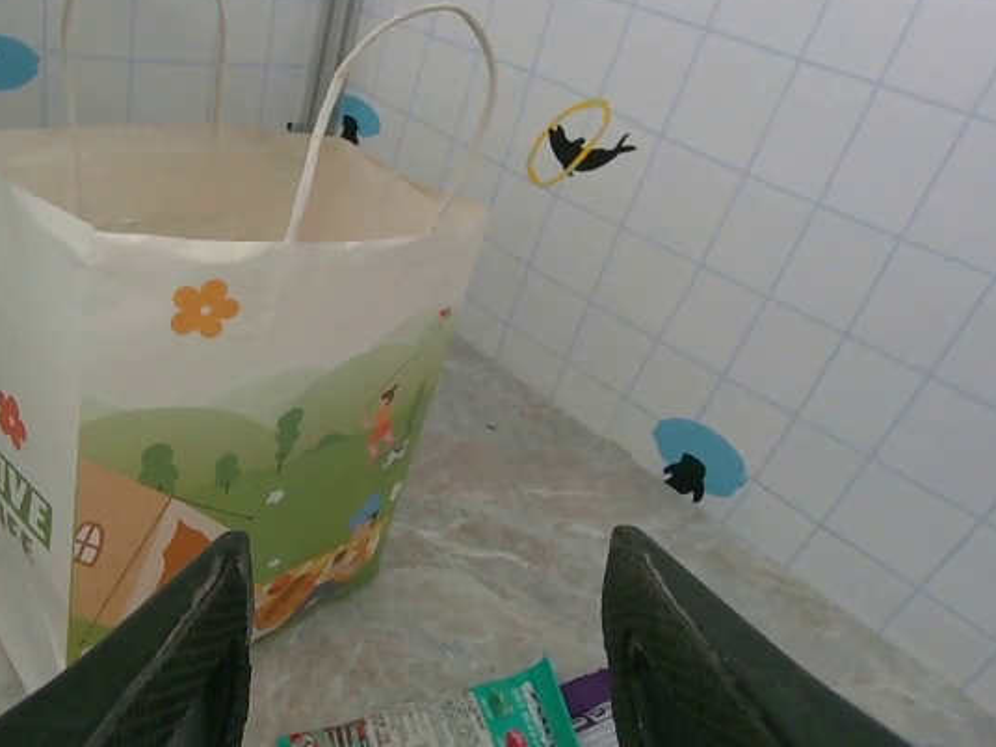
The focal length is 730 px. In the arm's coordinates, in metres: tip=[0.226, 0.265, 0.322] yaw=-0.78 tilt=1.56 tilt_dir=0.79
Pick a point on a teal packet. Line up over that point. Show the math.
Teal packet: at (446, 721)
Going straight down, the gripper lands: below the image
Offset right in the image ≈ 0.074 m
Offset up in the image ≈ 0.164 m
Image right, in the arm's axes = (cos(yaw), sin(yaw)) = (cos(-0.78), sin(-0.78)) = (0.711, -0.703)
Image up, in the arm's axes = (-sin(yaw), cos(yaw)) = (0.703, 0.711)
Move = offset right * image right + offset up * image up = 0.074 * (0.711, -0.703) + 0.164 * (0.703, 0.711) = (0.168, 0.065) m
Goal = tip + move = (0.226, 0.265) + (0.168, 0.065) = (0.394, 0.330) m
Distance to move = sqrt(0.168^2 + 0.065^2) = 0.180 m
Lined up to begin with (within 0.02 m)? 0.180 >= 0.02, so no
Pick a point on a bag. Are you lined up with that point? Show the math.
Bag: at (205, 394)
Going straight down, the gripper lands: below the image
Offset right in the image ≈ -0.066 m
Offset up in the image ≈ 0.171 m
Image right, in the arm's axes = (cos(yaw), sin(yaw)) = (cos(-0.78), sin(-0.78)) = (0.711, -0.703)
Image up, in the arm's axes = (-sin(yaw), cos(yaw)) = (0.703, 0.711)
Move = offset right * image right + offset up * image up = -0.066 * (0.711, -0.703) + 0.171 * (0.703, 0.711) = (0.073, 0.168) m
Goal = tip + move = (0.226, 0.265) + (0.073, 0.168) = (0.299, 0.433) m
Distance to move = sqrt(0.073^2 + 0.168^2) = 0.183 m
Lined up (within 0.02 m)? 0.183 >= 0.02, so no
